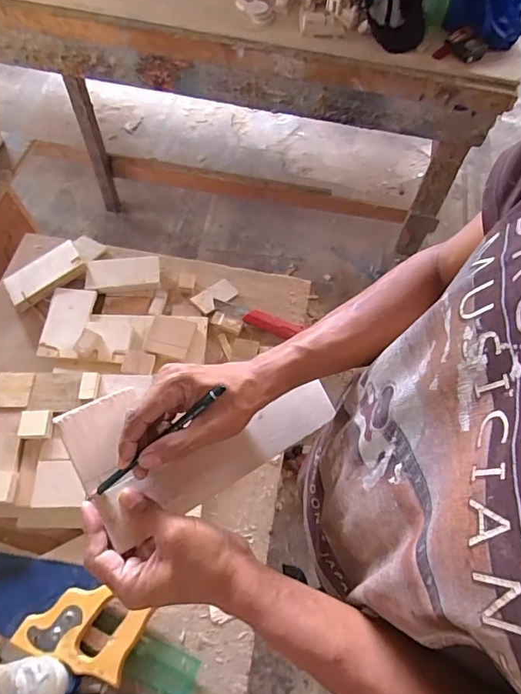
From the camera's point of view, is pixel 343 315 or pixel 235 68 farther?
pixel 235 68

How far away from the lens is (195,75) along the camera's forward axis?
4.153 ft

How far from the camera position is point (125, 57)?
1.25 m

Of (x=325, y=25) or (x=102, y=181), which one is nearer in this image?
(x=325, y=25)

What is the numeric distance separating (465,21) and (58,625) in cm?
144.7

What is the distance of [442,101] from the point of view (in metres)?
1.13

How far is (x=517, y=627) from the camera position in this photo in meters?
0.21

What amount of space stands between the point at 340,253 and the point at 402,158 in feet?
1.92

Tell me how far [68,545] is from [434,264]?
1.864 feet

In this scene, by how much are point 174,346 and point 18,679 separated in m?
0.43

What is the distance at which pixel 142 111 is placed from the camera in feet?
6.75

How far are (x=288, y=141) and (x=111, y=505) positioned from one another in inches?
77.59

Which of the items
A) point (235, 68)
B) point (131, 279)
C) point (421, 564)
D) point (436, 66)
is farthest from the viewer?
point (235, 68)

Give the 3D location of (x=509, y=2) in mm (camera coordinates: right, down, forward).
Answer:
(612, -845, 1078)

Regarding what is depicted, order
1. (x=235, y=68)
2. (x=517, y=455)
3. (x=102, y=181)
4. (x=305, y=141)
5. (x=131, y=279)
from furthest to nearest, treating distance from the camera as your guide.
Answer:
(x=305, y=141)
(x=102, y=181)
(x=235, y=68)
(x=131, y=279)
(x=517, y=455)

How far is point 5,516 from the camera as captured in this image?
632 millimetres

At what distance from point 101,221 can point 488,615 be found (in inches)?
73.16

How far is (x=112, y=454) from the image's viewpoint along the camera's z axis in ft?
1.35

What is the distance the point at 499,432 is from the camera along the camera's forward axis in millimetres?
241

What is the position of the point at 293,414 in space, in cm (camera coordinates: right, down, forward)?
(3.6, 7.1, 49.5)

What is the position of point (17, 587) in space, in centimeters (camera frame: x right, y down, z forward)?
(-30.4, 30.1, 60.2)

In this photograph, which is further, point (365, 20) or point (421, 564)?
point (365, 20)

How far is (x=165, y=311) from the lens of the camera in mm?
776
